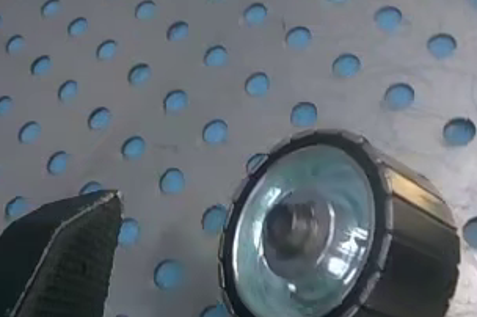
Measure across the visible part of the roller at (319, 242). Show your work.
Physical size ≈ 4.1 cm
Opposite edges: (230, 214), (456, 285)
Size in the image = √((456 - 230)² + (285 - 214)²) = 237 px
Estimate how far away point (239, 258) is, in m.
0.11
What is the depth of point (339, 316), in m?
0.09
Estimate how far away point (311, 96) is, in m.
0.14
